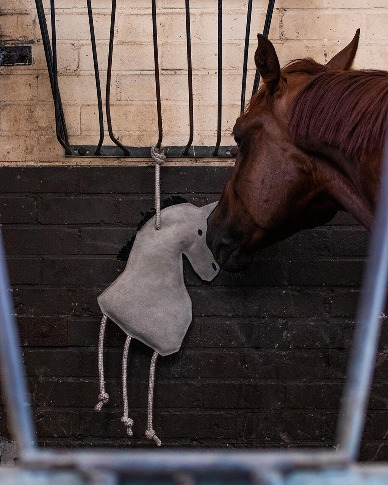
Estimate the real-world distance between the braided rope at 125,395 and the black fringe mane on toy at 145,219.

434 millimetres

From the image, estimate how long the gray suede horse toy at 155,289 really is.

591 millimetres

